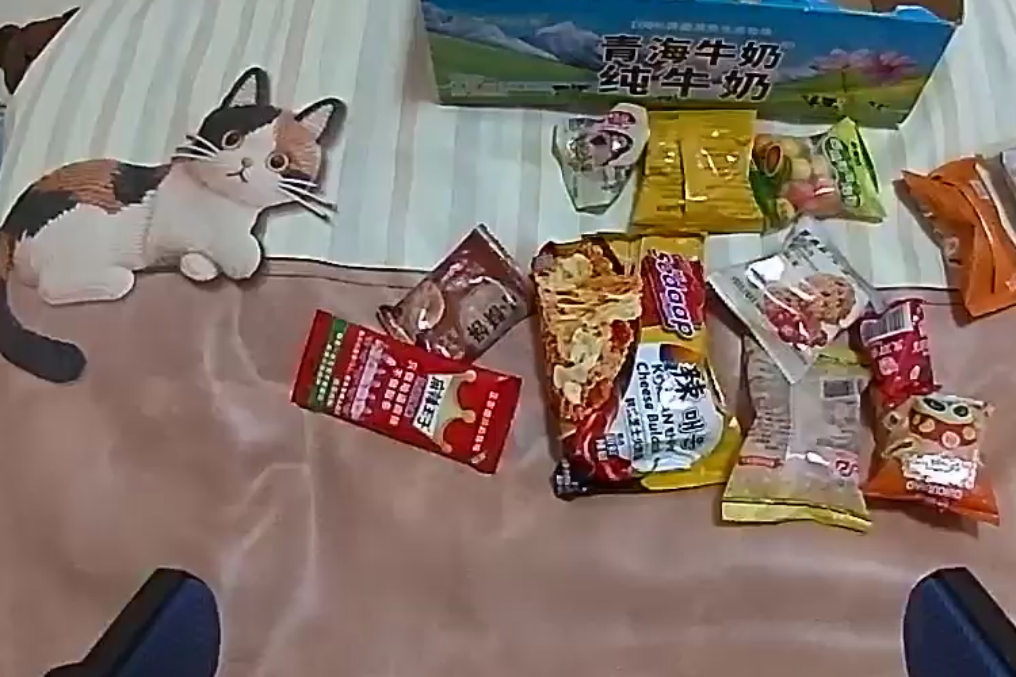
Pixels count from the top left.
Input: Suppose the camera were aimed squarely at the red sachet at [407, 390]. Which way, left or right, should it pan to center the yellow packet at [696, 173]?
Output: Right
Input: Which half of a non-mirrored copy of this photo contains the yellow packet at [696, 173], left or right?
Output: Right
